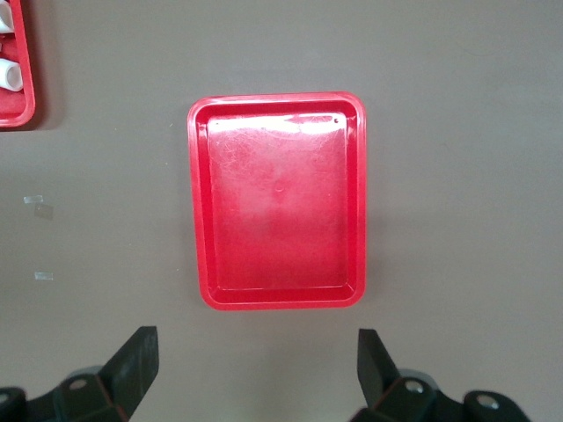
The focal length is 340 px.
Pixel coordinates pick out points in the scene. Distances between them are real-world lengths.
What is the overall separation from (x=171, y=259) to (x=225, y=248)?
9.5cm

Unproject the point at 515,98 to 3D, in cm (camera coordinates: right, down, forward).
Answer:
(35.5, -17.5, 51.8)

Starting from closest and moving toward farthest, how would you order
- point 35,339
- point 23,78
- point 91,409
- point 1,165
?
point 91,409 → point 23,78 → point 1,165 → point 35,339

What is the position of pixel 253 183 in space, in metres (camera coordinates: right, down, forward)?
(-0.048, -0.046, 0.543)

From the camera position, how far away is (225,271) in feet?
1.857

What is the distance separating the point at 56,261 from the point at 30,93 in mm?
269

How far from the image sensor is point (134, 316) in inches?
23.01

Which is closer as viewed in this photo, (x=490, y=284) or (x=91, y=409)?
(x=91, y=409)

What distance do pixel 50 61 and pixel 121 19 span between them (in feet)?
0.426

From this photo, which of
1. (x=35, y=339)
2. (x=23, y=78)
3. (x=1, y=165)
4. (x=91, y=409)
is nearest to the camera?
(x=91, y=409)

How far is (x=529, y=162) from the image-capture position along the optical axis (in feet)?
1.747

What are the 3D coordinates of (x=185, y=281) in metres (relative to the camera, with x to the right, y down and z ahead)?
(-0.166, 0.117, 0.573)

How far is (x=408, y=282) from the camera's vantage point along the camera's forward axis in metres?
0.566

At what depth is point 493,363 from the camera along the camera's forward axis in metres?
0.587

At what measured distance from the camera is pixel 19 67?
0.498 meters

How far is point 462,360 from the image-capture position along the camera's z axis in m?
0.587

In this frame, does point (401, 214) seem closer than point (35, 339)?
Yes

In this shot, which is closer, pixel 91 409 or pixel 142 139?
pixel 91 409

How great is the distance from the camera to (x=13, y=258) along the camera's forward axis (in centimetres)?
57.1

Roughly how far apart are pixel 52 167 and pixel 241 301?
37.6 centimetres

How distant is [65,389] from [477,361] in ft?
2.175

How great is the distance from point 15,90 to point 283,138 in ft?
1.334

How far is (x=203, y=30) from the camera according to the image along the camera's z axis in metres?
0.510
